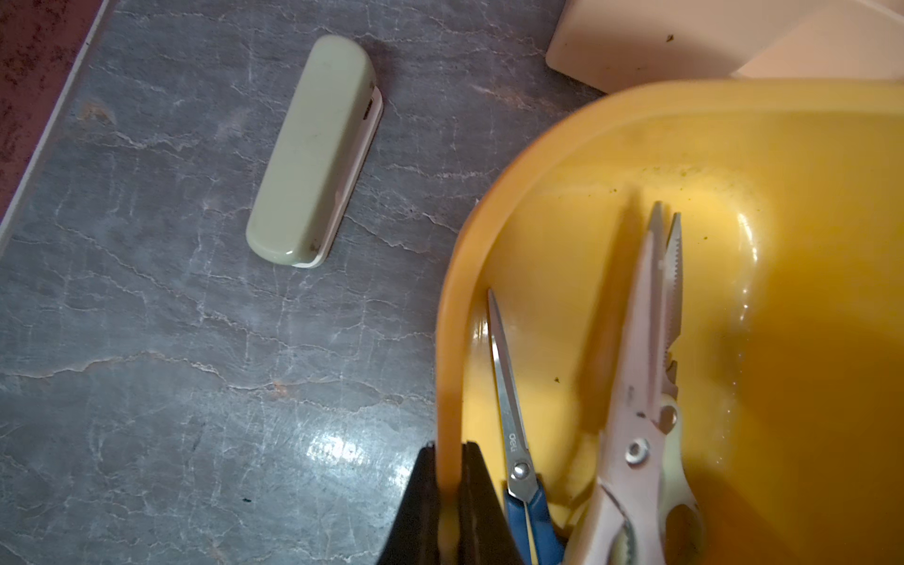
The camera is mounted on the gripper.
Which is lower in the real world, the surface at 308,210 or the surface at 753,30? the surface at 308,210
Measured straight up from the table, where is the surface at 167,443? approximately 0.0 centimeters
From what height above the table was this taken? approximately 18.6 centimeters
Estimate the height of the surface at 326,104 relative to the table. approximately 4.0 centimeters
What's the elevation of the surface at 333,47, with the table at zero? approximately 4.1 centimeters
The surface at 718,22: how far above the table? approximately 6.5 centimeters
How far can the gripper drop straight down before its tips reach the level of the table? approximately 8.9 centimeters
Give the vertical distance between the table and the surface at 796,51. approximately 5.5 centimeters
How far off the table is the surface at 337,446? approximately 0.0 centimeters
